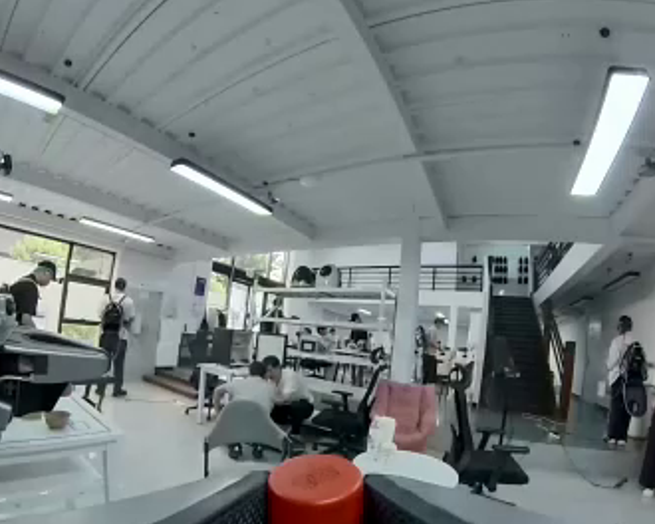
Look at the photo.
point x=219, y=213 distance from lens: 440.0 cm
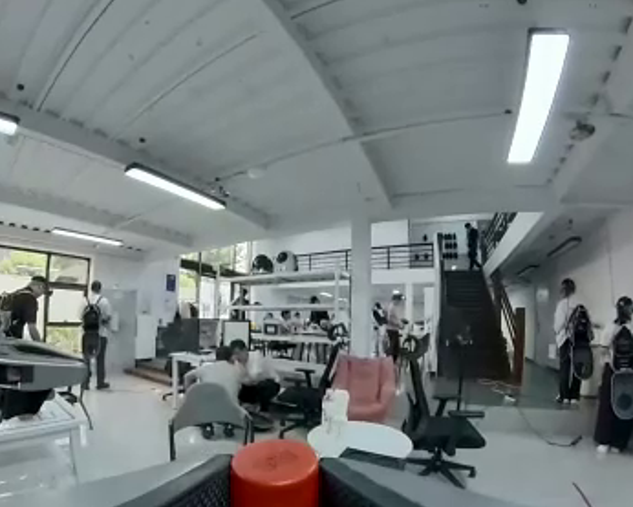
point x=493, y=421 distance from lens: 271.0 cm
